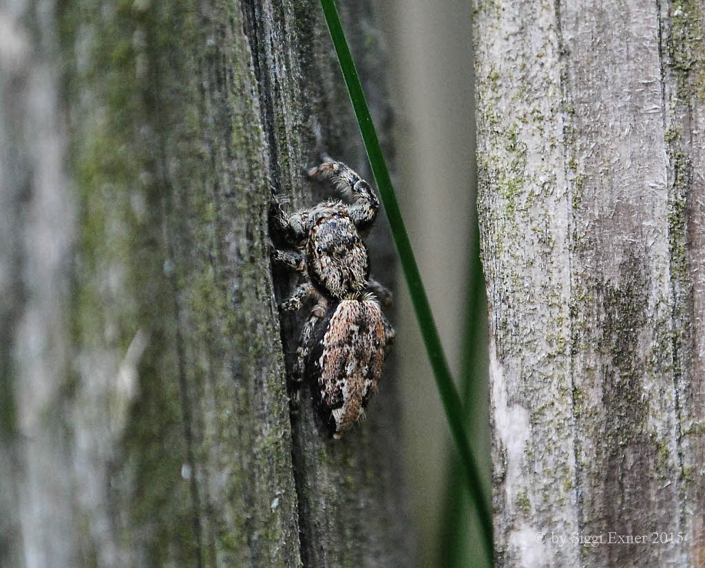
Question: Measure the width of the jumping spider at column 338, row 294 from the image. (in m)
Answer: 0.005 m.

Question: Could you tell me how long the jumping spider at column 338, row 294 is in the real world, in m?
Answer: 0.013 m.

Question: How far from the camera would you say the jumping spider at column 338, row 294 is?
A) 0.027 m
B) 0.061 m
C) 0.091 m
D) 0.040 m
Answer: D

